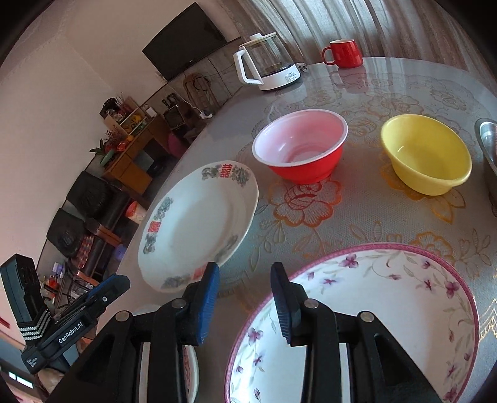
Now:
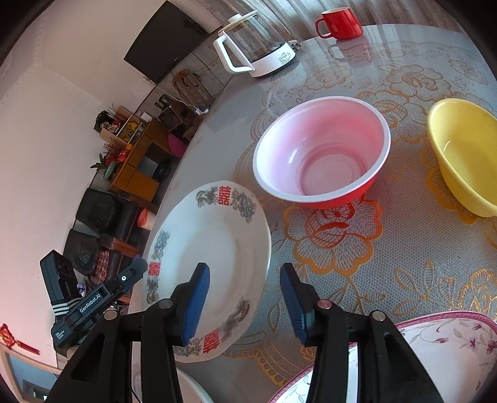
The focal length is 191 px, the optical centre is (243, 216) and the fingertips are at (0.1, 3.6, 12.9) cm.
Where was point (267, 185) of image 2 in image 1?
[261, 159]
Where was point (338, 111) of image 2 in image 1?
[318, 120]
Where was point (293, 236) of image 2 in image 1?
[274, 202]
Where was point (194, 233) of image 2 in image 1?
[196, 200]
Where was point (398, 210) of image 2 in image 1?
[355, 188]
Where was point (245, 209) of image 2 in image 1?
[241, 178]
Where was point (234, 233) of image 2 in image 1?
[229, 198]
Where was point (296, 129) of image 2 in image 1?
[286, 129]
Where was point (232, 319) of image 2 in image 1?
[222, 250]
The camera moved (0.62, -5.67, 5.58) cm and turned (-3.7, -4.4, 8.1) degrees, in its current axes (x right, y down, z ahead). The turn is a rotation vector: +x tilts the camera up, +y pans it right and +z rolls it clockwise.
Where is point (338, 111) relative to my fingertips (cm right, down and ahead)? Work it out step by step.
Match in image 1: (318, 120)
Lens distortion: too large to triangulate
Estimated depth ≈ 14.1 cm
Right of the camera ≈ 8.7 cm
Down from the camera ≈ -9.7 cm
From the fingertips = (right, down, depth) - fingertips = (8.7, -9.7, 14.1) - (0.1, 3.6, 12.9) = (8.6, -13.3, 1.2) cm
Between the fingers? no
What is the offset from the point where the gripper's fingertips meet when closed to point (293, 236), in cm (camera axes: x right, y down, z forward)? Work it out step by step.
Match in image 1: (274, 202)
Lens distortion: small
Without the rotation = (274, 202) rotated by (3.7, 4.4, -8.1) degrees = (286, 184)
Disparity in y = 184 - 236 = -52 px
Pixels from centre = 184 - 216 = -32 px
Depth = (focal length · move down - pixels from centre · move ahead) / disparity = (191 · (-5.67) - (-32) · 5.58) / (-52) = (-1082.97 - (-178.56)) / (-52) = -904.41 / (-52) = 17.4 cm
Right of the camera = (x - centre x) · depth / focal length = (293 - 243) · 17.4 / 191 = 4.6 cm
Down from the camera = (y - centre y) · depth / focal length = (236 - 216) · 17.4 / 191 = 1.8 cm
From the fingertips = (right, down, depth) - fingertips = (4.6, 1.8, 17.4) - (0.1, 3.6, 12.9) = (4.5, -1.8, 4.5) cm
Between the fingers? no
